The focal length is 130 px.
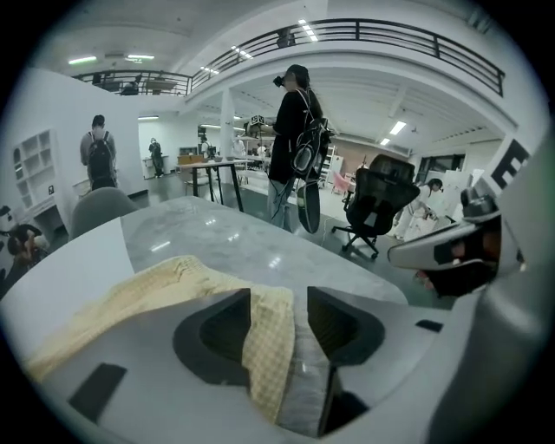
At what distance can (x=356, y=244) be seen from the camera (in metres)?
1.581

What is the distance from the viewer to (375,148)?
178.06 inches

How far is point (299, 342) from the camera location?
0.349 feet

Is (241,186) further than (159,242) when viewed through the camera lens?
Yes

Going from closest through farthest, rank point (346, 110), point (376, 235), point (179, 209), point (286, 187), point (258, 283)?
point (258, 283), point (179, 209), point (286, 187), point (376, 235), point (346, 110)

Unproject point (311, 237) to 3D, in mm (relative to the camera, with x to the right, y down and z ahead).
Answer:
(386, 165, 1608)

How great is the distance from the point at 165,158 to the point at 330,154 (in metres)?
7.136

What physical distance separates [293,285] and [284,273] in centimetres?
2.4

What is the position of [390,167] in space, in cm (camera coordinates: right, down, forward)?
(80.5, -41.3, 75.3)

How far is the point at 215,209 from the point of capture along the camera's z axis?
0.331m

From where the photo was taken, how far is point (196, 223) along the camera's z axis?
0.265 m

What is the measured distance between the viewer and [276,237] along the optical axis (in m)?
0.262

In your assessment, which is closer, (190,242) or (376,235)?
(190,242)

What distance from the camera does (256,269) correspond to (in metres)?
0.186

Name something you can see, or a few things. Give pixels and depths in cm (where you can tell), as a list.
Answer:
- pale yellow pants (173,287)
- black office chair (377,194): 95.6 cm
- backpack (307,154): 78.4 cm

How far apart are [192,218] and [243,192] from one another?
110.32 inches

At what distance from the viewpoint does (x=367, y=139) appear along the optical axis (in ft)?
15.111

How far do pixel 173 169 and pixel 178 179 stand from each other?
135.2cm
